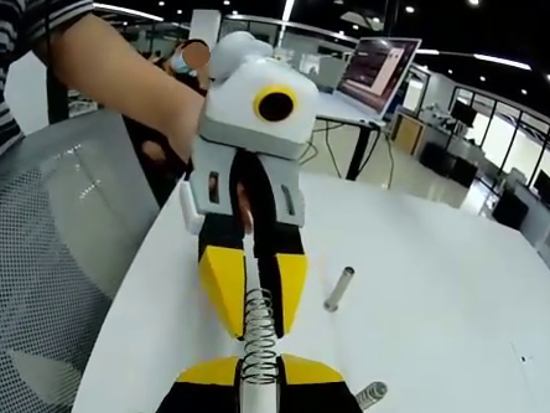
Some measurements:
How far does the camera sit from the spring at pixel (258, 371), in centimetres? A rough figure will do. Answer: about 12 centimetres
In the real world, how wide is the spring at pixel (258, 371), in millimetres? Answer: about 16 millimetres
